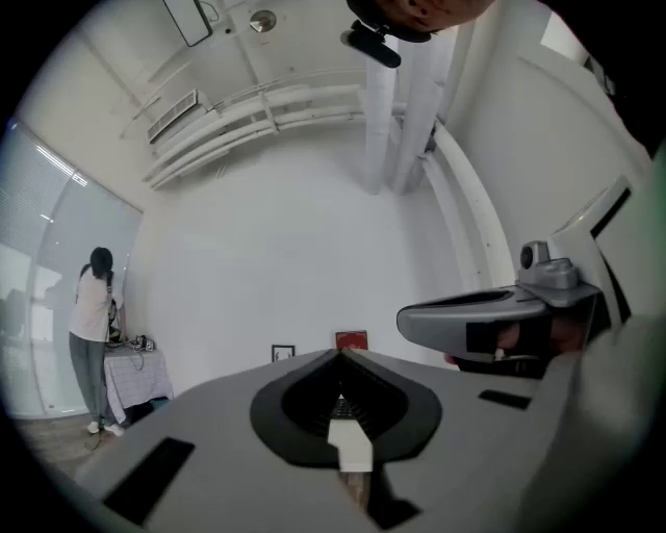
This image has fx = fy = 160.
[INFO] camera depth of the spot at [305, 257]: 102.9 centimetres
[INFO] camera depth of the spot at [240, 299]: 101.6 centimetres
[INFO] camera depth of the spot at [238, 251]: 112.4 centimetres
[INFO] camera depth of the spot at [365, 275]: 94.6 centimetres
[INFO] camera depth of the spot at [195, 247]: 122.6 centimetres
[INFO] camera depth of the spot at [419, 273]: 90.2 centimetres
